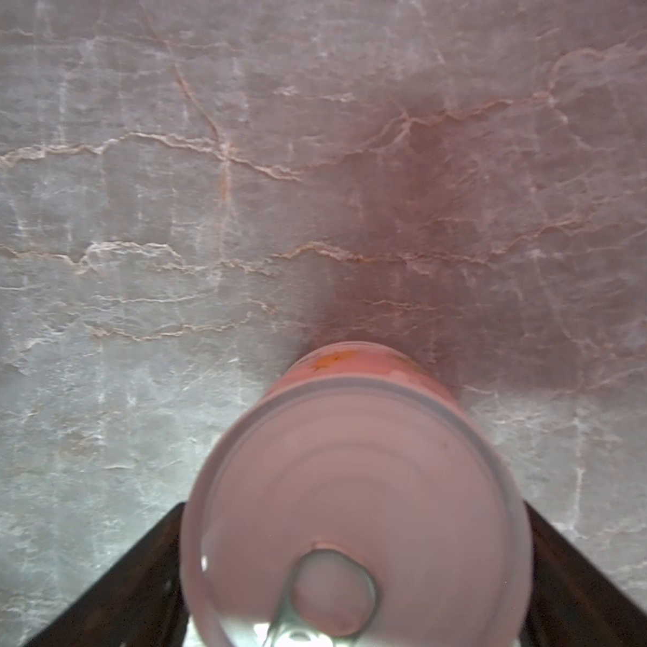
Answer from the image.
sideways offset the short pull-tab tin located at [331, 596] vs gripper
Left: 3mm.
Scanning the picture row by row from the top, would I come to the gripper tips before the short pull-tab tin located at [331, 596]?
Yes.
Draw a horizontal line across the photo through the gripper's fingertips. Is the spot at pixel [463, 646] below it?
Yes.
